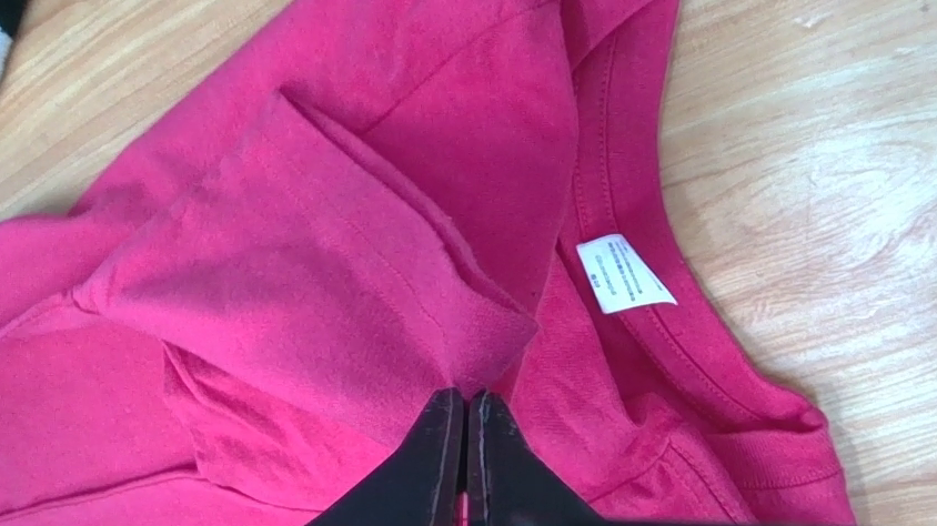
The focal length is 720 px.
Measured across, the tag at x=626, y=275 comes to 1.9 centimetres.
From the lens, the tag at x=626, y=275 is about 23.1 centimetres away.
